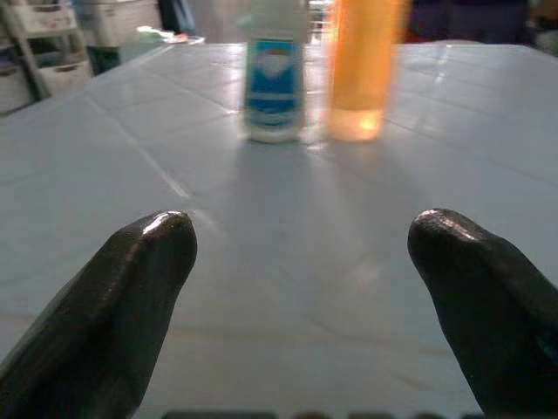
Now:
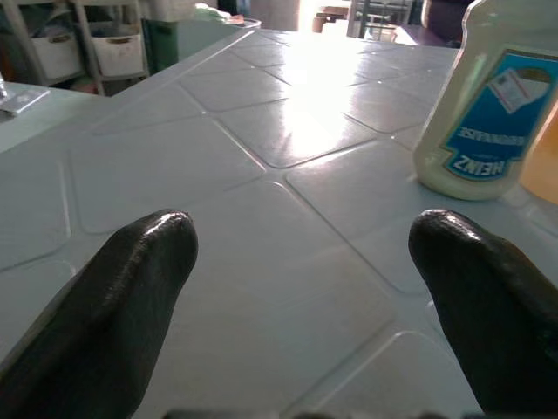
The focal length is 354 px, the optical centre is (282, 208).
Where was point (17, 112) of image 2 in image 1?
out of view
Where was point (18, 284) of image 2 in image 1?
out of view
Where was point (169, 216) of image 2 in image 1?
on the gripper
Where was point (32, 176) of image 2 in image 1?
out of view
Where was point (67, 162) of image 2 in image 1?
out of view
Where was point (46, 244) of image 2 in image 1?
out of view
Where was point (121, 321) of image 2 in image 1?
on the gripper
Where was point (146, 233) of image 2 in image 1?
on the gripper
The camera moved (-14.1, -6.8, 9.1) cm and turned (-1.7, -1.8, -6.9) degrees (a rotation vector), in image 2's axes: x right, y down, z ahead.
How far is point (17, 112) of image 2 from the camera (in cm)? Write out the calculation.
Match in image 1: out of view, so can't triangulate
Depth ≈ 89.9 cm
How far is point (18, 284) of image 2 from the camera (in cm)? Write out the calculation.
Match in image 1: out of view, so can't triangulate
Depth ≈ 13.3 cm
